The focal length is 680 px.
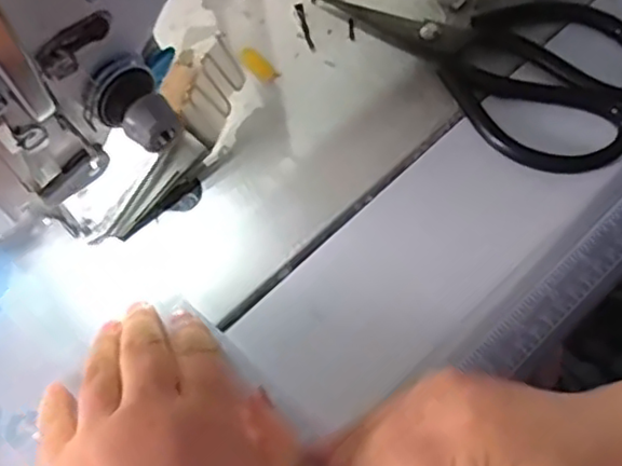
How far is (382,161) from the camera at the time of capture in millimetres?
372

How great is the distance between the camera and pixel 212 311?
33.5cm

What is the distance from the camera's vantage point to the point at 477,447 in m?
0.232

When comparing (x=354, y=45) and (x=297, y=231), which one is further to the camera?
(x=354, y=45)

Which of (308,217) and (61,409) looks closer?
(61,409)

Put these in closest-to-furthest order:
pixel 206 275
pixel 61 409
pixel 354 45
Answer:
pixel 61 409 < pixel 206 275 < pixel 354 45

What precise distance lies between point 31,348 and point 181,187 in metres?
0.110

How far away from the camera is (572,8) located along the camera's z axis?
0.396m

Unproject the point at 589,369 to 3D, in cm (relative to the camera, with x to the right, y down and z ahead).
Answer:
(25.8, 12.8, 61.3)

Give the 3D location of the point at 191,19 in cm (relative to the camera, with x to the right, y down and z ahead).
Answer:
(-6.8, -12.0, 41.4)

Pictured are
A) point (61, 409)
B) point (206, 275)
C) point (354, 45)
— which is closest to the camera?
point (61, 409)

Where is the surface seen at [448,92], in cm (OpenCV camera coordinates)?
(7.6, -7.5, 38.3)

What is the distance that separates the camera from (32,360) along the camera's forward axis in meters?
0.323

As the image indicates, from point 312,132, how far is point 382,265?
87 mm

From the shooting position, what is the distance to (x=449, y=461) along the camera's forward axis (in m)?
0.233

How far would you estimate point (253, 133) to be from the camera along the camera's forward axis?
381mm

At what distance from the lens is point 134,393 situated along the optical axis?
26.4 centimetres

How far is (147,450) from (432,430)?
0.105 metres

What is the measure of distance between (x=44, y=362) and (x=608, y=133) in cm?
30.6

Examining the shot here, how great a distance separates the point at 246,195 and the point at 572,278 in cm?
17.3

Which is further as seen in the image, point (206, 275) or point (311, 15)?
point (311, 15)

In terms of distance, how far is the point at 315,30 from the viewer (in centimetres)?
40.8

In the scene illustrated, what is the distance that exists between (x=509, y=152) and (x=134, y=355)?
215 millimetres
